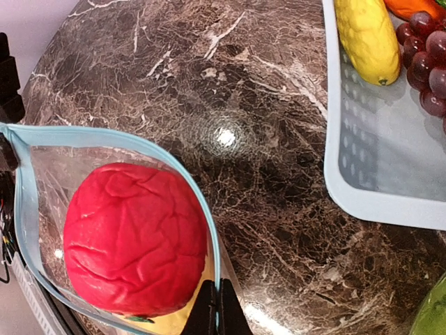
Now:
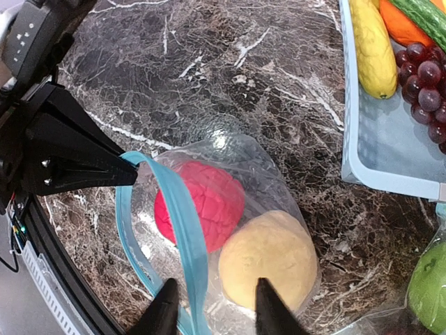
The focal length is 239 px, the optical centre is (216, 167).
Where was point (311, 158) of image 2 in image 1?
[293, 164]
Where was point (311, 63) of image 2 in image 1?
[293, 47]
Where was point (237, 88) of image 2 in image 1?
[206, 84]
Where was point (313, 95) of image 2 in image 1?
[296, 86]
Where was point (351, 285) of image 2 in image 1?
[342, 319]
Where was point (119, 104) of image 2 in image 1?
[90, 110]
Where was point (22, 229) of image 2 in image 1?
[11, 239]
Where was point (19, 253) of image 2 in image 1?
[10, 264]
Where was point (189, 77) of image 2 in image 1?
[157, 76]
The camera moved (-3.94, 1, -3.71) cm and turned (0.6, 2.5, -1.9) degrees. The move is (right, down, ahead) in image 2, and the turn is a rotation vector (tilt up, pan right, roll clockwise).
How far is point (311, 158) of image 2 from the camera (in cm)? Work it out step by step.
Same point in image 1: (293, 164)
Lens distortion: too large to triangulate
Depth by eye: about 21.2 cm
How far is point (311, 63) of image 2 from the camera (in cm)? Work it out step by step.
Same point in image 1: (293, 47)
Lens distortion: too large to triangulate
Depth by eye: about 23.0 cm
